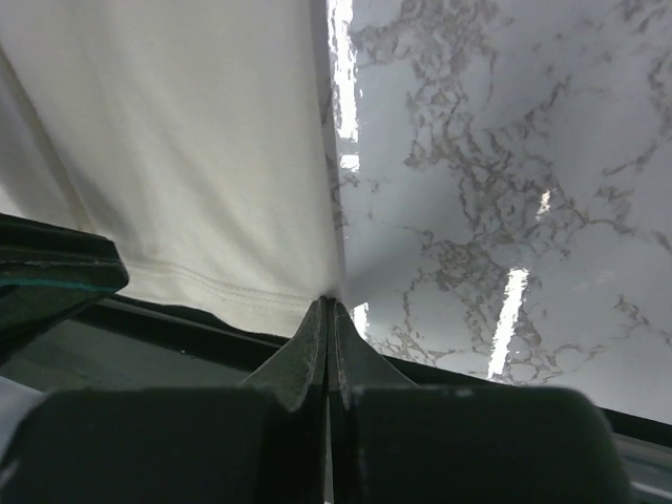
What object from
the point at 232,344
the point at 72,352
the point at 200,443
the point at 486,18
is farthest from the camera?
the point at 72,352

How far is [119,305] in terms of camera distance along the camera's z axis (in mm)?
232

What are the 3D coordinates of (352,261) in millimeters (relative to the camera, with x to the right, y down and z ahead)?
(6, 3, 137)

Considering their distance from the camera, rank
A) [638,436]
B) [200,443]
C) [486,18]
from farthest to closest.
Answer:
[638,436] > [486,18] > [200,443]

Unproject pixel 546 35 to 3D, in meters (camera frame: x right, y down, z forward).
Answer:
(0.043, -0.044, 0.082)

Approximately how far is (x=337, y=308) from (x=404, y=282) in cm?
2.3

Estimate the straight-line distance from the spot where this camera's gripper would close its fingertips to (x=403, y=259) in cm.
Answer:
3.6

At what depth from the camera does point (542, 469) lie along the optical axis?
3.0 centimetres

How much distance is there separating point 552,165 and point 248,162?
3.24 inches

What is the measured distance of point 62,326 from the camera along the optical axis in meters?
0.254

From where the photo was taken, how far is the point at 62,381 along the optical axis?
12.03 inches

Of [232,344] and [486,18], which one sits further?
[232,344]

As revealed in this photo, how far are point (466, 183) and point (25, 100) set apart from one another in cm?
15.1

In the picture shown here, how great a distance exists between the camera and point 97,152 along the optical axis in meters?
0.143

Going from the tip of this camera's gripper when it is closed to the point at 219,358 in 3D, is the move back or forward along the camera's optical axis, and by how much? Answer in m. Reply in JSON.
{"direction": "forward", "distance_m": 0.061}

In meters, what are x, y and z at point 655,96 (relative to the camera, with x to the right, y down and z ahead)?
(0.064, -0.031, 0.082)

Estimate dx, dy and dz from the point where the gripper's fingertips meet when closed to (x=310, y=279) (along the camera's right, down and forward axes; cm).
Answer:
(-0.6, -1.1, -0.6)

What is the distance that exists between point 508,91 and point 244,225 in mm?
88

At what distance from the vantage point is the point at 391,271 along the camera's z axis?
0.134m

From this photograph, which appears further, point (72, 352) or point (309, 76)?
point (72, 352)

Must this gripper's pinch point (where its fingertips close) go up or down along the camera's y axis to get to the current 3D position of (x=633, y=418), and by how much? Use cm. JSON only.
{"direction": "down", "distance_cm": 3.5}

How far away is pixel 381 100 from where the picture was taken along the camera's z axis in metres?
0.101

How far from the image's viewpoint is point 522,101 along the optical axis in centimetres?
9.1

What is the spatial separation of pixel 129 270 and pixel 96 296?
1.11 inches

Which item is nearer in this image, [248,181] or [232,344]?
[248,181]

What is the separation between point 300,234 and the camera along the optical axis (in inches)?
5.20

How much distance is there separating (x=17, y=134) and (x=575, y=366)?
21.1 centimetres
